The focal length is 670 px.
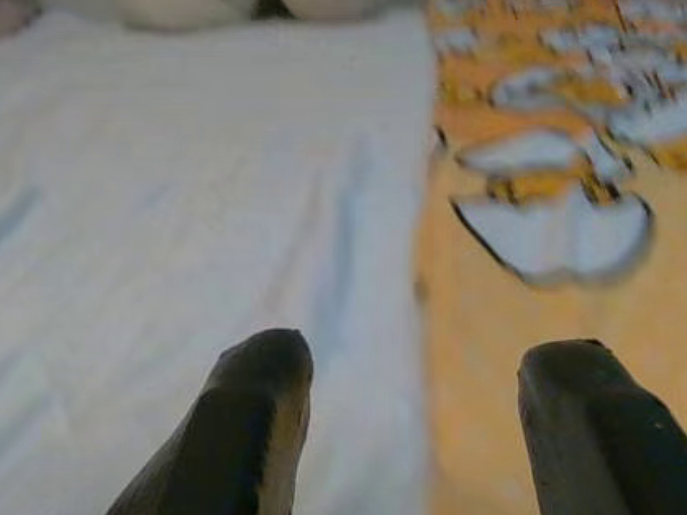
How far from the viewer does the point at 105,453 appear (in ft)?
1.065

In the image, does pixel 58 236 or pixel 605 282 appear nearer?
pixel 605 282

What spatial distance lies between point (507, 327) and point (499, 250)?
0.074 m

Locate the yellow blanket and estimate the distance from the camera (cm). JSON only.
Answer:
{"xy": [686, 323], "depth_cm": 35.3}

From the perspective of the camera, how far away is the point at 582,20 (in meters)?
1.075

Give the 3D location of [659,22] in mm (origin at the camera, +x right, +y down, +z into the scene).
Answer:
(488, -362, 1034)

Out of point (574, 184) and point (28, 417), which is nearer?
point (28, 417)

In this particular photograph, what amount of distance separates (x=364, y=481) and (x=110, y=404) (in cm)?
14.0

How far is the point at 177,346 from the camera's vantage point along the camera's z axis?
0.376 meters

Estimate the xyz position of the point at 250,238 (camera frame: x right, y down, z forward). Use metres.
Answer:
(-0.067, -0.013, 0.484)

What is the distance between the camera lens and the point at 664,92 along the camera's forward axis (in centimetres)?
71.3

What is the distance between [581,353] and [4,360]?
364 mm

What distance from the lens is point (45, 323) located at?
401 mm

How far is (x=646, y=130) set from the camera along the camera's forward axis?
2.000 ft

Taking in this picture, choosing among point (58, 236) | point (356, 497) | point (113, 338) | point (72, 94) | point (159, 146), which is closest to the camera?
point (356, 497)

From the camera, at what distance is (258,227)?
19.68 inches

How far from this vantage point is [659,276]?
0.390 m

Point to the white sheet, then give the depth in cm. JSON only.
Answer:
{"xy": [109, 276], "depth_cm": 44.7}

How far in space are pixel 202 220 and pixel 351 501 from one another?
0.909ft
